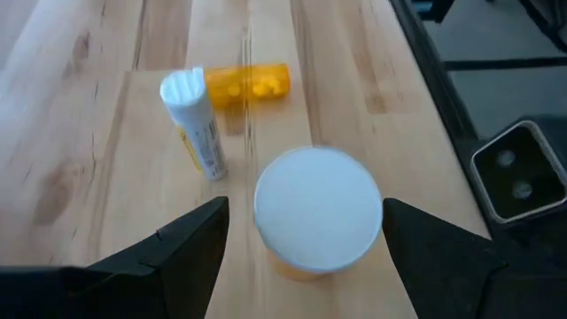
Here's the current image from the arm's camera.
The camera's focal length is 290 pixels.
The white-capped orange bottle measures 1.7 inches across.
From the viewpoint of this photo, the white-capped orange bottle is 3.8 inches away.
